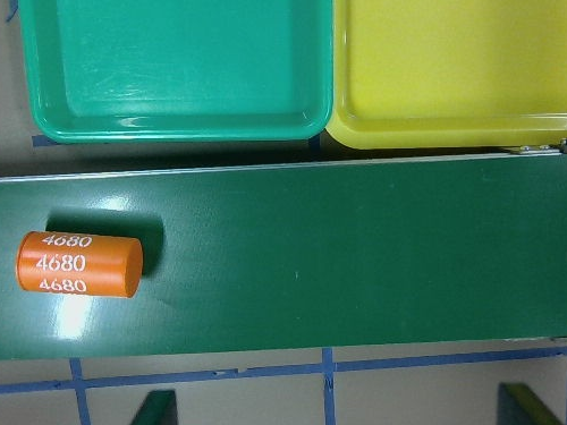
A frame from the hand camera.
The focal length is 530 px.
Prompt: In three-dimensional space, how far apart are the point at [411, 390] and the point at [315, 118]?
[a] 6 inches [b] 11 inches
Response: [b]

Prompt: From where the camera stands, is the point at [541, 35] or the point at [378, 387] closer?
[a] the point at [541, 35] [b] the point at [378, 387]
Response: [a]

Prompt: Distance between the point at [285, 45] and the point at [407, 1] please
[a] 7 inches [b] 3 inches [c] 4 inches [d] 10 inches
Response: [c]

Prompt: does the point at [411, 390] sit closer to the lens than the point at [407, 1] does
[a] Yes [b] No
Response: [b]

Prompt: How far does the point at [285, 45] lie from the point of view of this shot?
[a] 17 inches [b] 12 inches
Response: [a]

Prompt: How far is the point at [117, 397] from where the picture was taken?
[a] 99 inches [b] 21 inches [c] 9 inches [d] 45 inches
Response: [b]

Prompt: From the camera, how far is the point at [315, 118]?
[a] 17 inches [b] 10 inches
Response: [a]

